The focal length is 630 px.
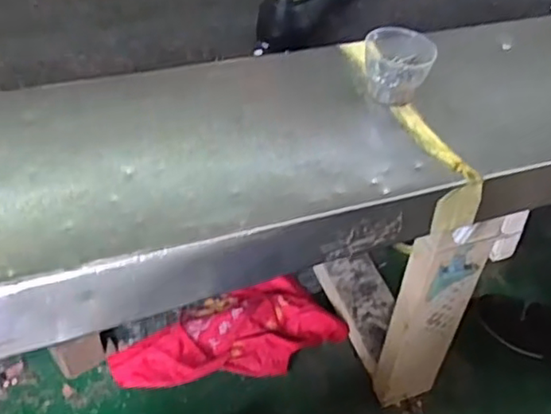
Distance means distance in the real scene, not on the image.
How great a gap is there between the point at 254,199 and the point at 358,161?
3.85 inches

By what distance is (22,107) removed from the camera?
1.789ft

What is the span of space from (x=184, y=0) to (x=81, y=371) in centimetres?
68.0

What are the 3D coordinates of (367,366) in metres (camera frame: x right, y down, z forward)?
(0.164, 0.284, 1.111)

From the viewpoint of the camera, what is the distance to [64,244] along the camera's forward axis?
1.473ft

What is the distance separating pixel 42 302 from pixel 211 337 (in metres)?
0.77

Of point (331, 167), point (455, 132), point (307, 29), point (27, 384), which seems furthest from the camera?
point (27, 384)

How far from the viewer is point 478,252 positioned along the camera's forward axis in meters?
0.82

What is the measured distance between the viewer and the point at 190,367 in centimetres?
114.4

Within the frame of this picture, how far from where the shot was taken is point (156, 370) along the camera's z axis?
114.3 cm

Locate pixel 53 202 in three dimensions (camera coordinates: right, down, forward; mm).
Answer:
(-164, -3, 475)

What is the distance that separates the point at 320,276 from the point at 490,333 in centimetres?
34.5

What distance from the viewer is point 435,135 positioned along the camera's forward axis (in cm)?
54.5

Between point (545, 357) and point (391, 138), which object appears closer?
point (391, 138)

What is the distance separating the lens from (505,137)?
560 mm

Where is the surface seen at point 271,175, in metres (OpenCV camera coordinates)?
(-0.003, -0.025, 0.501)

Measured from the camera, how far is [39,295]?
0.42 meters

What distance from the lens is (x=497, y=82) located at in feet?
2.06

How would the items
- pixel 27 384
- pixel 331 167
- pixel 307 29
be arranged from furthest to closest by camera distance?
pixel 27 384, pixel 307 29, pixel 331 167

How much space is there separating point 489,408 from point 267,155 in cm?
84.0

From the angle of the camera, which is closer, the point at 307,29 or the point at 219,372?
the point at 307,29

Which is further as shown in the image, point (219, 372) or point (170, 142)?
point (219, 372)

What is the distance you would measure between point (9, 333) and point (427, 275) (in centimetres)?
55.8
